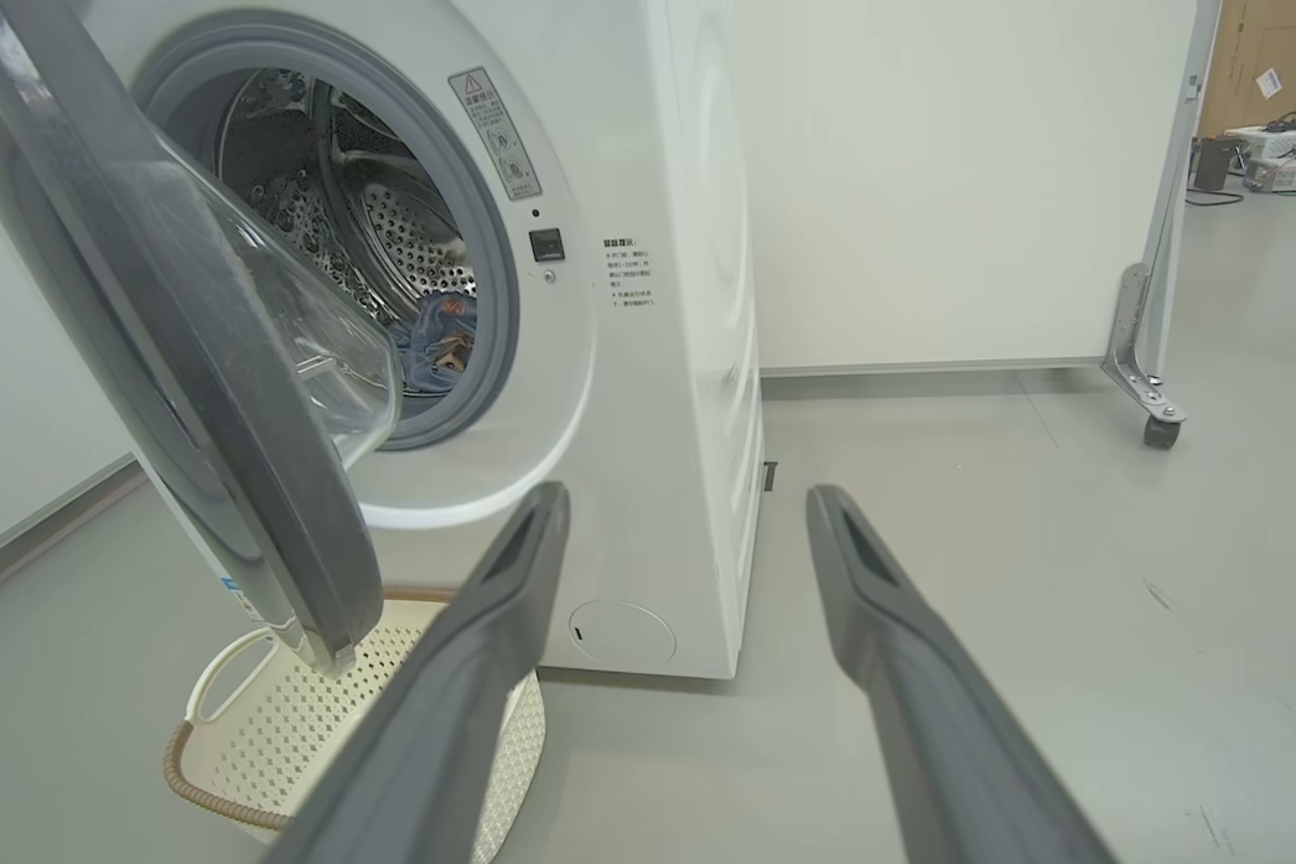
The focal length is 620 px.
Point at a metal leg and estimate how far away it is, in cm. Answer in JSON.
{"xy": [1162, 429], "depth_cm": 83.0}
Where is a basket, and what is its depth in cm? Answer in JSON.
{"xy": [248, 754], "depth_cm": 52.5}
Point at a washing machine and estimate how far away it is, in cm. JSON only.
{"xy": [468, 153], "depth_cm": 36.8}
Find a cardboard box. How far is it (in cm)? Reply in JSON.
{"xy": [1278, 32], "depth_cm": 198.9}
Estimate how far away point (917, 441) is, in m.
0.94
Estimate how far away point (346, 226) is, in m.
0.72
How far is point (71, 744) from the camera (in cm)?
66.3
